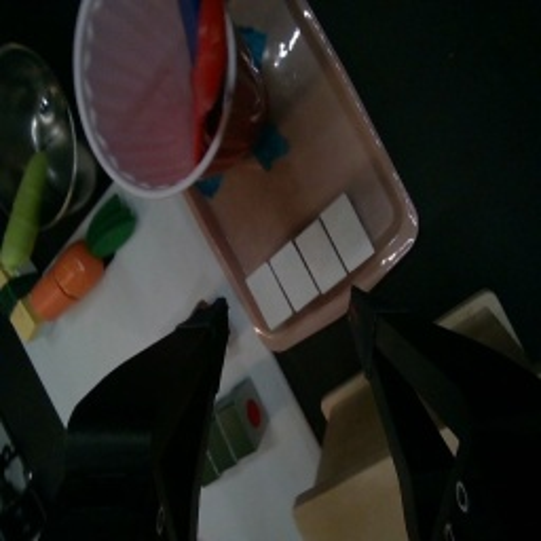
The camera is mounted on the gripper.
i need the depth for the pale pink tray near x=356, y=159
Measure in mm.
256 mm
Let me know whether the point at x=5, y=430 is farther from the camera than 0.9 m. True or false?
False
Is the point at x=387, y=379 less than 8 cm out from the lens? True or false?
False
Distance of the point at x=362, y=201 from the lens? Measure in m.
0.259 m
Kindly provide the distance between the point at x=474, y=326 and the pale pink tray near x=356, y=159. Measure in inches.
4.9 in
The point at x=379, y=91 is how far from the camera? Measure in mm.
246 mm
